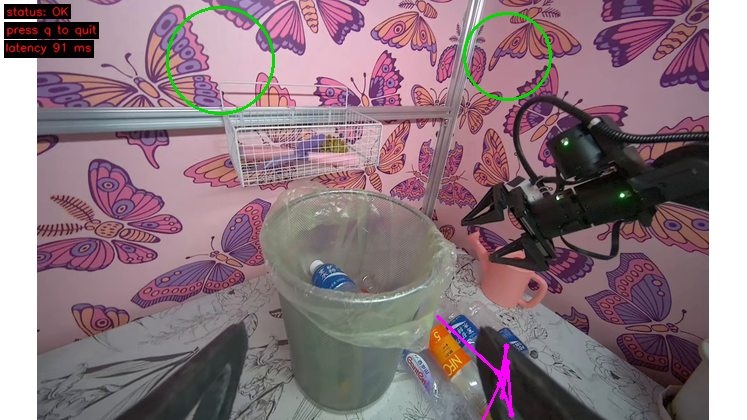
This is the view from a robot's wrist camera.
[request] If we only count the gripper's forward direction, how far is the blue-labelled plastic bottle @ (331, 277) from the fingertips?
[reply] 25.4cm.
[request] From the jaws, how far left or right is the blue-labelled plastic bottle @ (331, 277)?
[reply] Left: 5.3cm.
